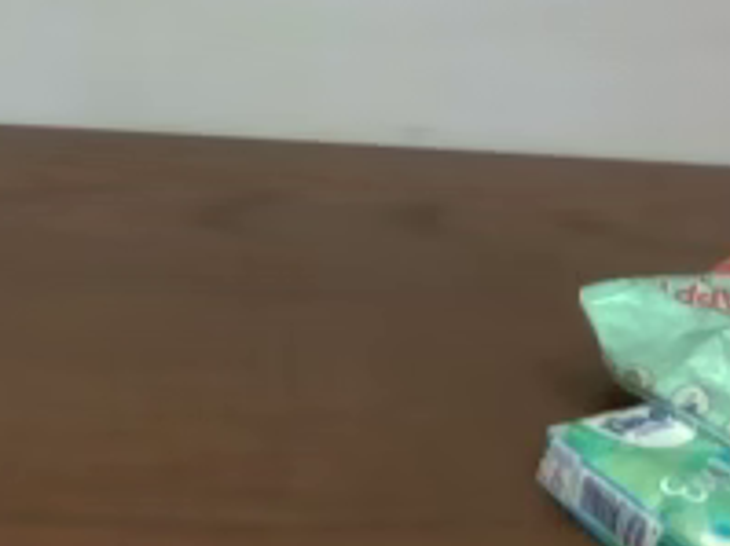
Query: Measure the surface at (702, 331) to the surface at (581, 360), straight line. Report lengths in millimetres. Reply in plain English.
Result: About 89 millimeters.
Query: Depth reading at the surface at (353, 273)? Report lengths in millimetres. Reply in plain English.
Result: I'd estimate 510 millimeters.
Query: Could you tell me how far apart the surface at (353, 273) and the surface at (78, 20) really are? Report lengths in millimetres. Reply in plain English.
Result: ~196 millimeters
